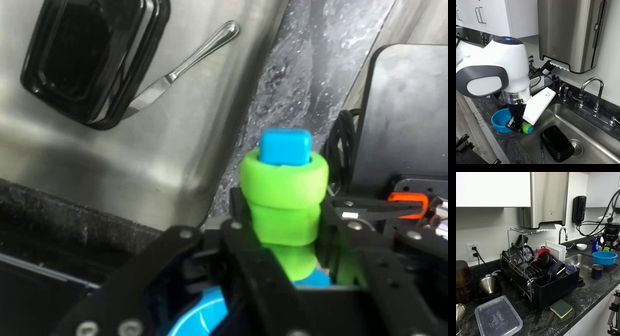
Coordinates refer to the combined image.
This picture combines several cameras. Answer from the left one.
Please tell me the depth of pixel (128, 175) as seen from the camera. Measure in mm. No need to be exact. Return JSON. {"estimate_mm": 505}
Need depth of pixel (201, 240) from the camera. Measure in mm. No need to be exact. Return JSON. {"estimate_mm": 119}
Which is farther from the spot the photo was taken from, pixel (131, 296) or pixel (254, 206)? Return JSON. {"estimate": "pixel (254, 206)"}
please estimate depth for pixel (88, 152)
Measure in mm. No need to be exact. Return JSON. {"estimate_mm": 504}
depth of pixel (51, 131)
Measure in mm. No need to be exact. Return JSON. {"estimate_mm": 499}
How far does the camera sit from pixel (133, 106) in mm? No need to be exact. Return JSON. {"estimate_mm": 487}
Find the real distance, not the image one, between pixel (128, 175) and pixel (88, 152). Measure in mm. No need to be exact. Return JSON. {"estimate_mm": 68}
